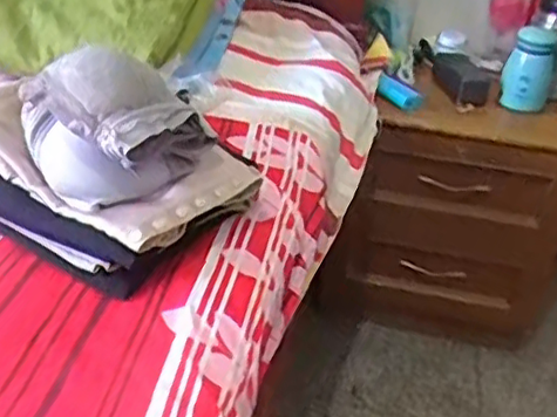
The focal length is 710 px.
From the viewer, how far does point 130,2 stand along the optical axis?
1.063 meters

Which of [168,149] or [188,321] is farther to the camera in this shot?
[168,149]

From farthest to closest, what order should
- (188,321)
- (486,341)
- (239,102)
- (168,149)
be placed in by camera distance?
1. (486,341)
2. (239,102)
3. (168,149)
4. (188,321)

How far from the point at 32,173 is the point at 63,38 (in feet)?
1.184

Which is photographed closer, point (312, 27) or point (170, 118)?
point (170, 118)

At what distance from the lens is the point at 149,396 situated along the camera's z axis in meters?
0.573

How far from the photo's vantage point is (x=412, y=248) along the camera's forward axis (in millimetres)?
1291

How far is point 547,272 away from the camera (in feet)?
4.247

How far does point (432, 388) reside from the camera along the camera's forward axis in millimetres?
1264

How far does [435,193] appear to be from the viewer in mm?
1219

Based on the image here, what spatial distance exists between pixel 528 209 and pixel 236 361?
0.762 metres

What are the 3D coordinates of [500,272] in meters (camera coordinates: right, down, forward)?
(0.401, 0.116, 1.297)

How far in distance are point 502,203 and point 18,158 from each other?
82.4cm

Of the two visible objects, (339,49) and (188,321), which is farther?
(339,49)

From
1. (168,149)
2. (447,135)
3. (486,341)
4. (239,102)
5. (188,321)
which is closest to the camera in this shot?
(188,321)

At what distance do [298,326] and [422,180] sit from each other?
335mm

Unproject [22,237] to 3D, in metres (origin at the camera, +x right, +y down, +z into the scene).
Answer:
(-0.255, 0.029, 0.702)

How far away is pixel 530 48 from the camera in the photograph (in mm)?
1241

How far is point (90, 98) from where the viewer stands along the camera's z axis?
2.102 ft

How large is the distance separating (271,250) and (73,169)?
226 mm

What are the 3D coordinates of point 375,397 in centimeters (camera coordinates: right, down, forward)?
(16.9, 32.8, 123.7)

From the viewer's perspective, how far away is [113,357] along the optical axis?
1.983ft

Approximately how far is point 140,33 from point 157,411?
2.049ft
